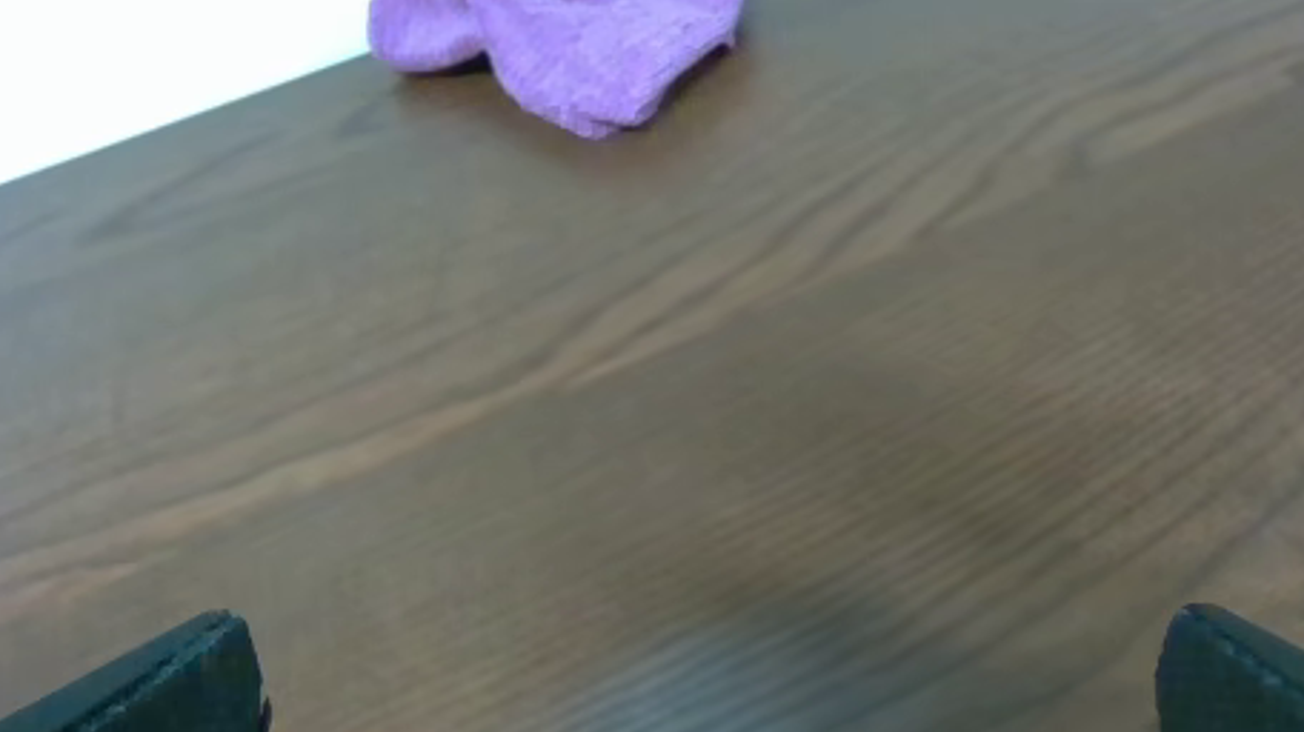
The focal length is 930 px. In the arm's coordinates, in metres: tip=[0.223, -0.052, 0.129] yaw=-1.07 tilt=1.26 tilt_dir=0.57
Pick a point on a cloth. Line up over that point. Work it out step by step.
Cloth: pixel (593, 21)
Spot straight below the gripper: below the picture
Offset right in the picture ≈ -0.074 m
Offset up in the picture ≈ 0.387 m
Picture right, in the arm's axes = (cos(yaw), sin(yaw)) = (cos(-1.07), sin(-1.07)) = (0.480, -0.877)
Picture up, in the arm's axes = (-sin(yaw), cos(yaw)) = (0.877, 0.480)
Move = offset right × picture right + offset up × picture up = -0.074 × (0.480, -0.877) + 0.387 × (0.877, 0.480) = (0.304, 0.251) m
Target = tip + move = (0.223, -0.052) + (0.304, 0.251) = (0.527, 0.199) m
Distance to move = √(0.304² + 0.251²) = 0.394 m
Already lined up (within 0.02 m)? 0.394 ≥ 0.02, so no
